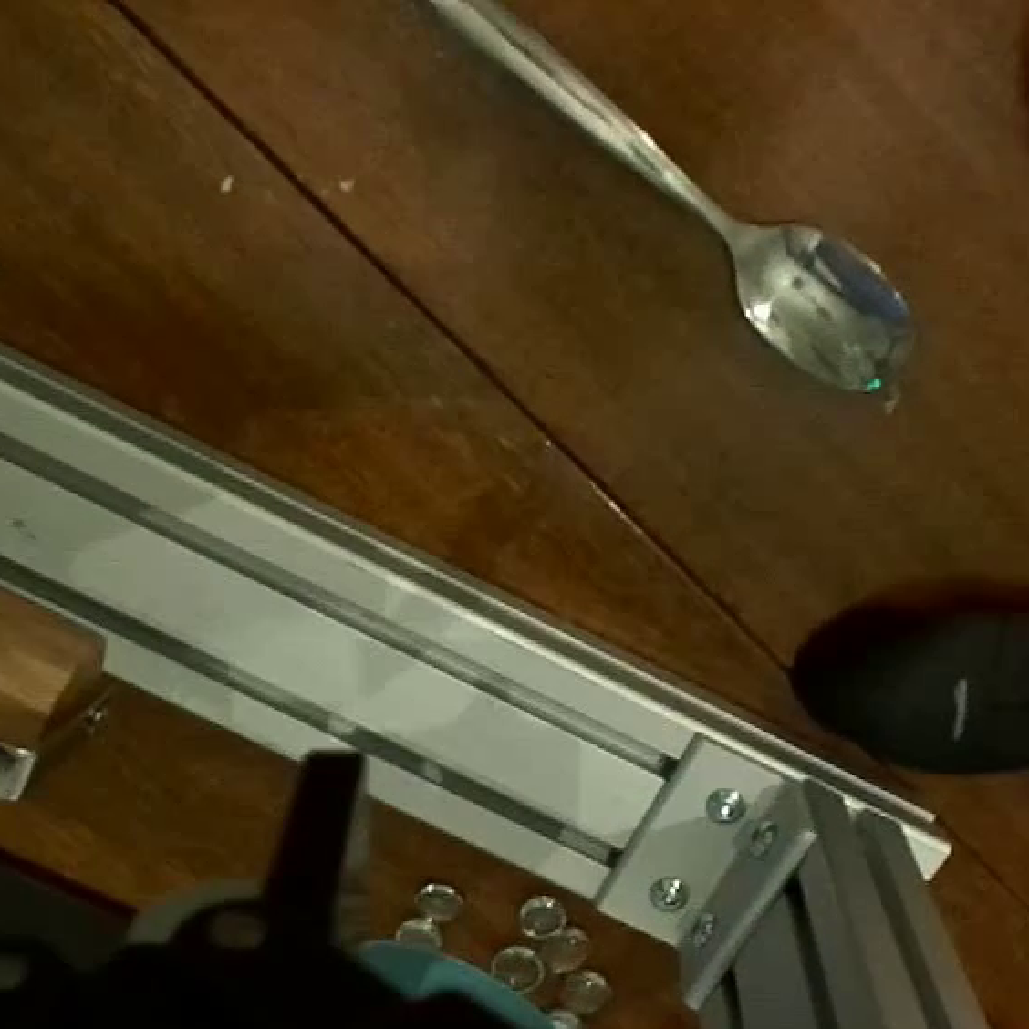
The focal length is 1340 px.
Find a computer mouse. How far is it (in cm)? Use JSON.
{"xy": [964, 686], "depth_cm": 45.7}
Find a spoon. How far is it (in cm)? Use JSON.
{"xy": [827, 312], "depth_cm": 42.9}
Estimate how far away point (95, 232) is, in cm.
45.4
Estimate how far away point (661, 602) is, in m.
0.49
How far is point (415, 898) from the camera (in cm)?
54.0
